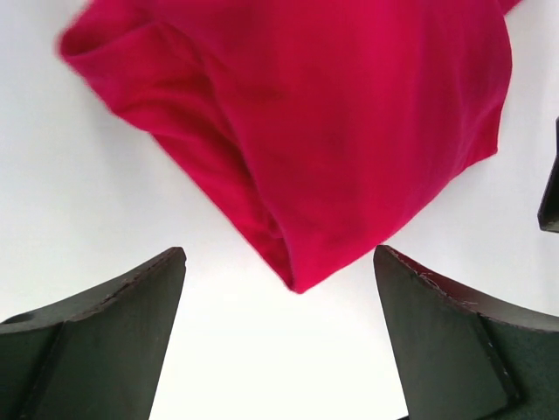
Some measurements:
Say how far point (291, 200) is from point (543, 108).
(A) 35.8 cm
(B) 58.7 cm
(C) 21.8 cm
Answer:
C
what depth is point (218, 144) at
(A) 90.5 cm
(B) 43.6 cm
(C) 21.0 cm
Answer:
C
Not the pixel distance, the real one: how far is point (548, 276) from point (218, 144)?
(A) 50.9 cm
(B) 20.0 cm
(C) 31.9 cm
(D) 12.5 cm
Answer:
C
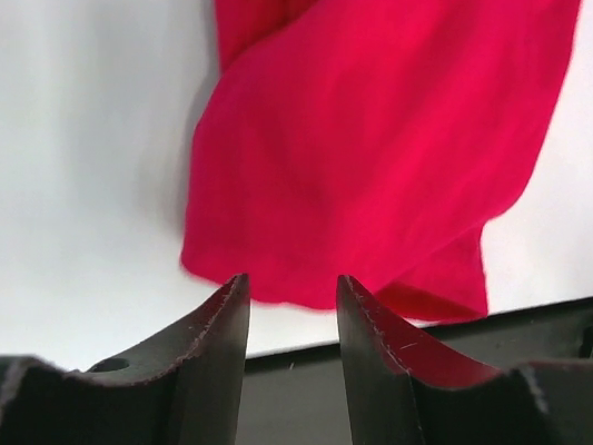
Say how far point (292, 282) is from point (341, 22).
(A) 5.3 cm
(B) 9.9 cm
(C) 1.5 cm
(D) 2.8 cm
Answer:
B
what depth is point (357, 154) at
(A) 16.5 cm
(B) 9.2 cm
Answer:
A
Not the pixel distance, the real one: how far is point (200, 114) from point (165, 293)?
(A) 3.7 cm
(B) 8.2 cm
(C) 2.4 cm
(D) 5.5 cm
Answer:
B
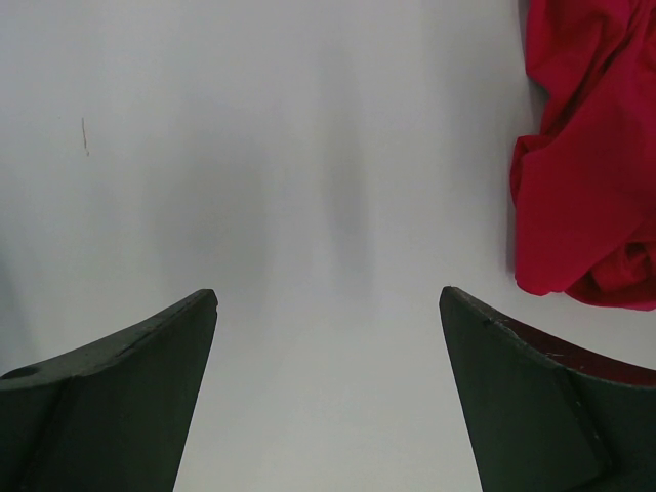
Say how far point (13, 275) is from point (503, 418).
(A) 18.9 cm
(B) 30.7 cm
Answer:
B
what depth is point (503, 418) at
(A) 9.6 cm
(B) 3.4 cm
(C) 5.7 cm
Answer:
A
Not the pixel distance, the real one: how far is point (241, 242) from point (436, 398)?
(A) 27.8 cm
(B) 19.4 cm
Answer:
B
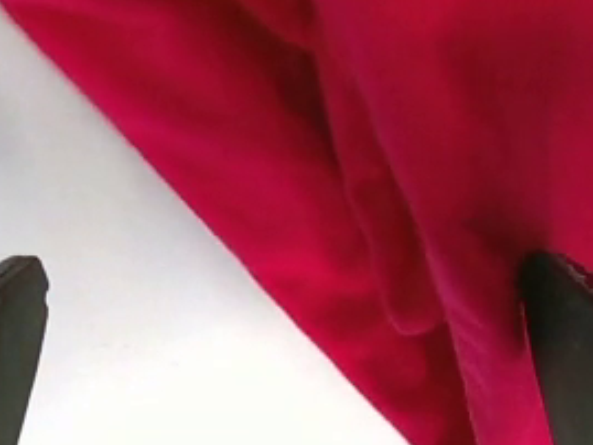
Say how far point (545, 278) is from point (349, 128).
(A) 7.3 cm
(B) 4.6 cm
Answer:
B
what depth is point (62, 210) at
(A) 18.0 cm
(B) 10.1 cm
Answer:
A
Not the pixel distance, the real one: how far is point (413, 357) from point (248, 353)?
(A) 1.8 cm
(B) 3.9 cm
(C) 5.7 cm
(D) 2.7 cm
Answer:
B
